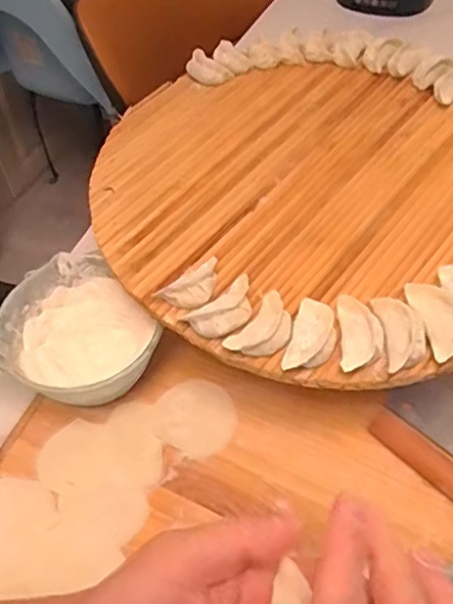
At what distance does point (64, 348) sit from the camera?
0.59m

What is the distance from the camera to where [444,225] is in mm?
549

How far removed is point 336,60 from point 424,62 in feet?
0.33

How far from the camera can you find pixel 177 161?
61.4 centimetres

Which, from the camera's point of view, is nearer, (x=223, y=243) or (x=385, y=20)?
(x=223, y=243)

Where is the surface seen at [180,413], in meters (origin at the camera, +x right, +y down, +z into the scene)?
(-0.046, 0.108, 0.576)

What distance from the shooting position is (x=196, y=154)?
2.030 ft

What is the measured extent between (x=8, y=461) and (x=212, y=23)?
856 mm

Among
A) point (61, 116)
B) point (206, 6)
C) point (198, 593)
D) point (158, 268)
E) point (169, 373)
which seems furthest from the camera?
point (61, 116)

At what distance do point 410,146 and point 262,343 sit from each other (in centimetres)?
29.7

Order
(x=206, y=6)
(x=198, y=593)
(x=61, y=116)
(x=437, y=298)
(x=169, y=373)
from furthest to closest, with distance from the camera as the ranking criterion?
(x=61, y=116) > (x=206, y=6) > (x=169, y=373) > (x=437, y=298) > (x=198, y=593)

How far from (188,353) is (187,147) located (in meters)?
0.22

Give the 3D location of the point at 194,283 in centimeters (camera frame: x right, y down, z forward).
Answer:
(-2.8, -1.6, 49.3)

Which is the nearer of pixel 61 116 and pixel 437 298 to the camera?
pixel 437 298

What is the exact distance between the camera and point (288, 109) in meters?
0.66

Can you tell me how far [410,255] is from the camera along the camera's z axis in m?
0.53

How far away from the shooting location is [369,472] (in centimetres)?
55.0

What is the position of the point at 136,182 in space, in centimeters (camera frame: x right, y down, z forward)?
(-9.5, -12.6, 60.1)

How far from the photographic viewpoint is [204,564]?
23.2 centimetres

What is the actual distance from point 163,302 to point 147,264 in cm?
4.8

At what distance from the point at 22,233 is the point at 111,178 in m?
1.26

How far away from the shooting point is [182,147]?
625mm

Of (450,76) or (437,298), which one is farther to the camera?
(450,76)
